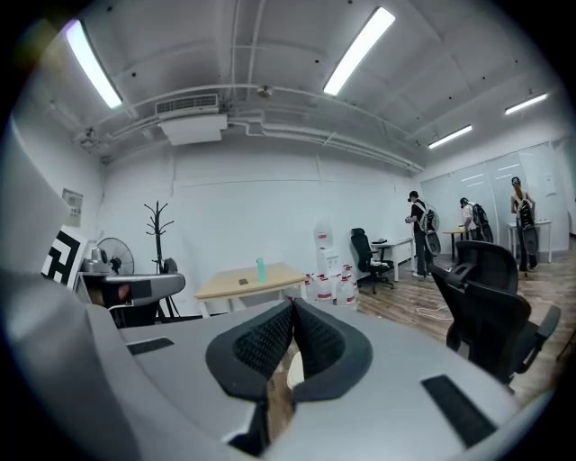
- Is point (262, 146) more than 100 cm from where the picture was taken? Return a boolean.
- True
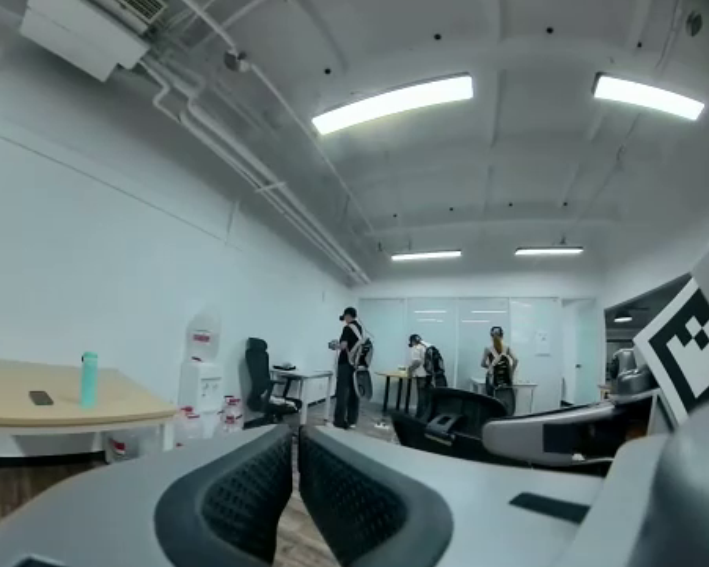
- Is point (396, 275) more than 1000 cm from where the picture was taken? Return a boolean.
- False
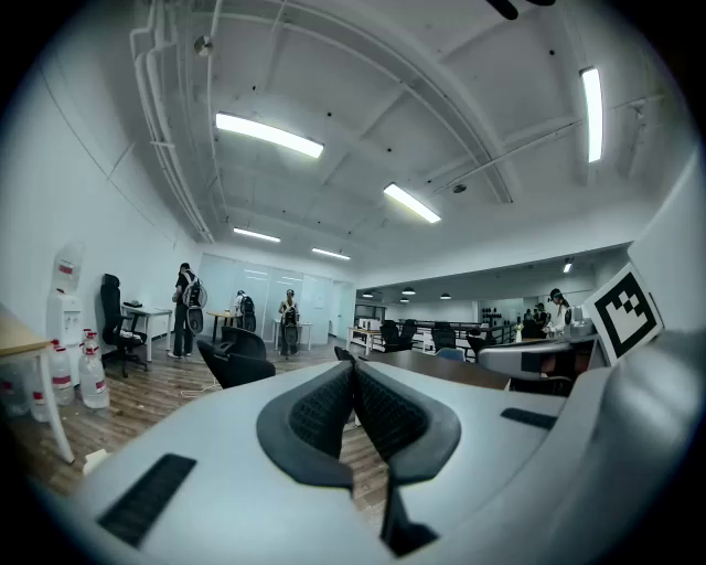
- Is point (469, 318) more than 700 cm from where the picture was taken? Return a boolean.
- False
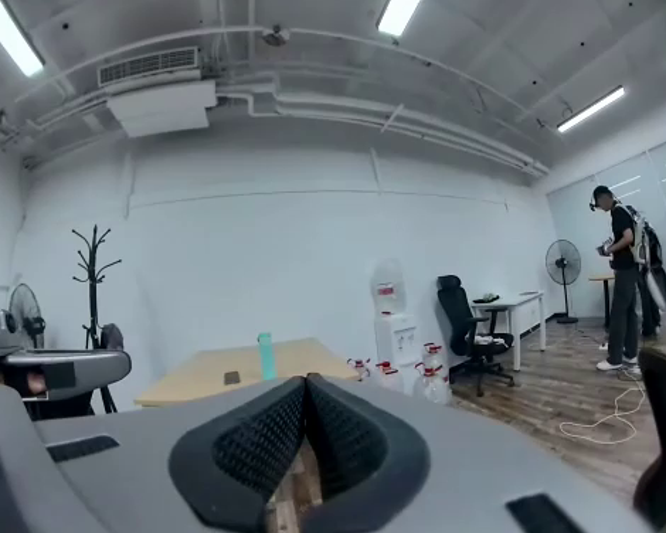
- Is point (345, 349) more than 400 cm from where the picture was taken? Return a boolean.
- False
